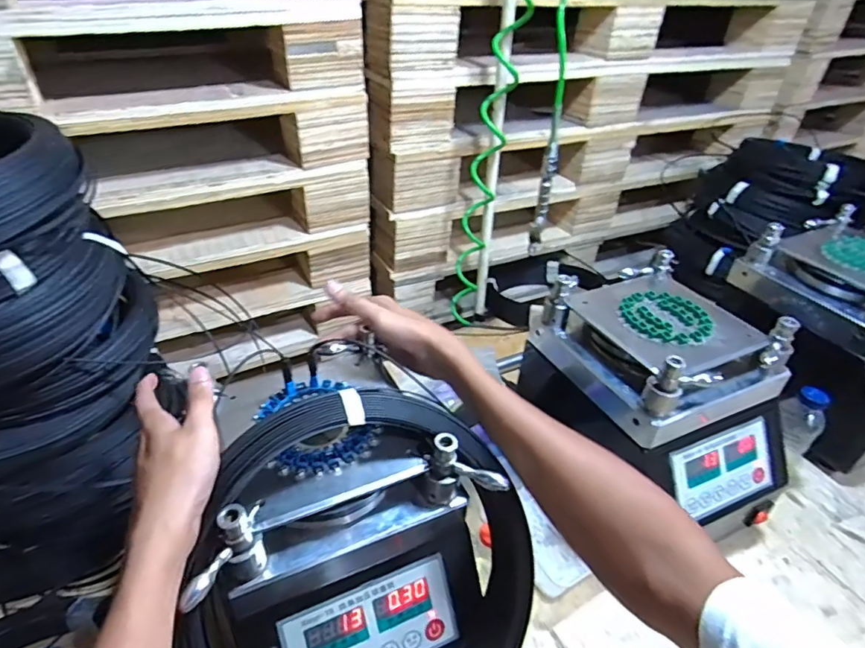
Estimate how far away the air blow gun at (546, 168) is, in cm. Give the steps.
Edges: (561, 103), (534, 250)
Actual size ≈ 24.5 cm
Apparent size = √((561 − 534)² + (250 − 103)²) = 149 px
Focal length ≈ 510 px
Depth = focal length × actual size ÷ apparent size = 510 × 24.5 ÷ 149 = 83.9 cm
